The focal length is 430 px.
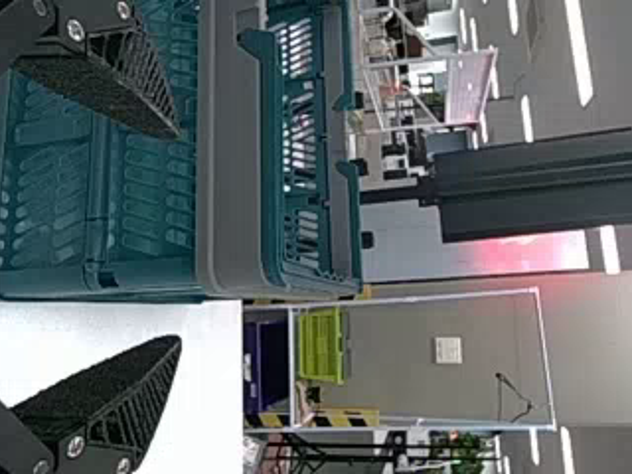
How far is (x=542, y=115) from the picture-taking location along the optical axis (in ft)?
15.797

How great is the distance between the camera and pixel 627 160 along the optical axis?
132.2 centimetres

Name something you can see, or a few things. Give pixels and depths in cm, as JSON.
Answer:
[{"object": "dark panel", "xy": [544, 182], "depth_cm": 139.4}]

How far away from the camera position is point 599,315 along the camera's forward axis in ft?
6.439

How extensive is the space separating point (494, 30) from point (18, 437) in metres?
6.296

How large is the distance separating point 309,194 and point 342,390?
6.191 feet

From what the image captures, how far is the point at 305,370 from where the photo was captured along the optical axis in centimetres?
201.7

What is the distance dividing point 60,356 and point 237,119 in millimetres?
273

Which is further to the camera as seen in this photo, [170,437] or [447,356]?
[447,356]

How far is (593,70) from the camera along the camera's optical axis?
12.415 ft

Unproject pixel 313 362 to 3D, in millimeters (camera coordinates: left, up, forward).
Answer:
(10, -585, 2008)

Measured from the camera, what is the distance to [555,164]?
1.395 metres

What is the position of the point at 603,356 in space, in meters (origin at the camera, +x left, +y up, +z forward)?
(-1.362, -0.567, 1.928)

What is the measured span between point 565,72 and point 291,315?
4178 mm

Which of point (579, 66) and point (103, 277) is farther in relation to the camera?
point (579, 66)

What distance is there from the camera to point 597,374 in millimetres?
1924

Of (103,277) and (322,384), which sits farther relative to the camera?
(322,384)

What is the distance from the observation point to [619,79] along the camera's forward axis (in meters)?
3.371
